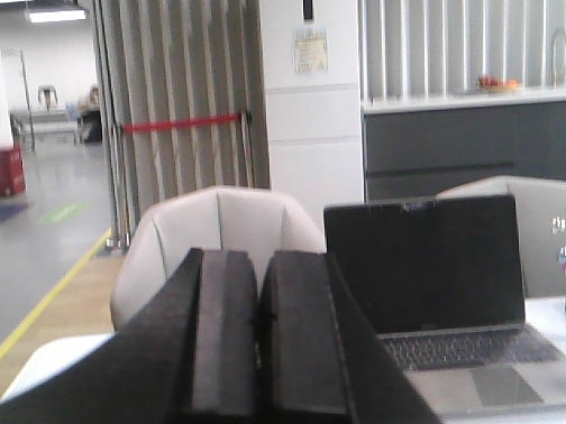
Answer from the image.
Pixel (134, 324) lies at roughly 8.6 cm from the camera.
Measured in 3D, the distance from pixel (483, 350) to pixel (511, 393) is 10.3 cm.
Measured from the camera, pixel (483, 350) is 81.8 cm away.
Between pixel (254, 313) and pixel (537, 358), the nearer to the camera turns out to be pixel (254, 313).
